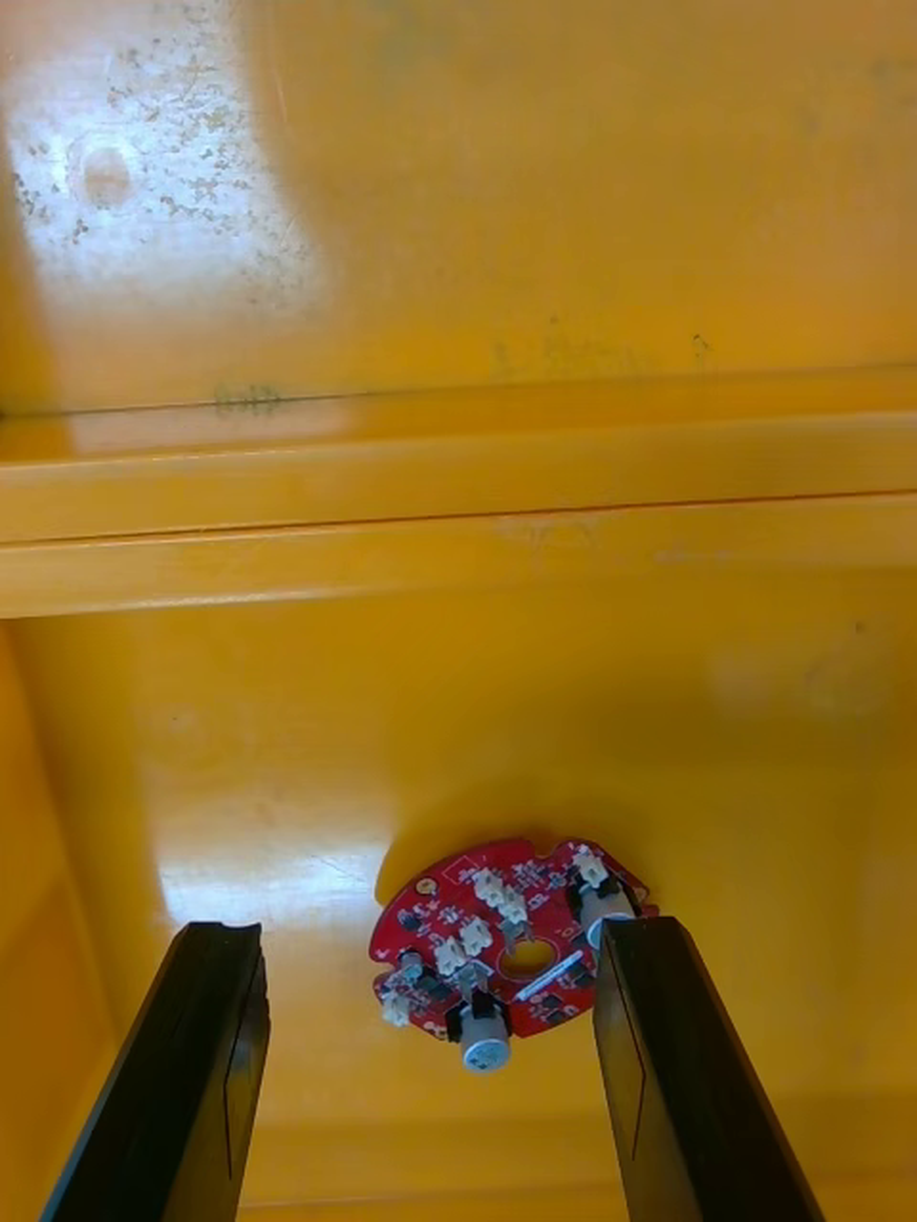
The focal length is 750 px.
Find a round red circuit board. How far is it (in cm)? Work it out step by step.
Pixel: (499, 946)
Edges: (385, 1019), (622, 865)
Size in pixels = √((622 - 385)² + (1019 - 865)²) = 283 px
Actual size ≈ 9.4 cm
Depth = focal length · actual size / size in pixels = 750 · 9.4 / 283 = 24.9 cm
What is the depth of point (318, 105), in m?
0.177
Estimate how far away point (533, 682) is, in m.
0.225
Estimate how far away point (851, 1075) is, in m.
0.278
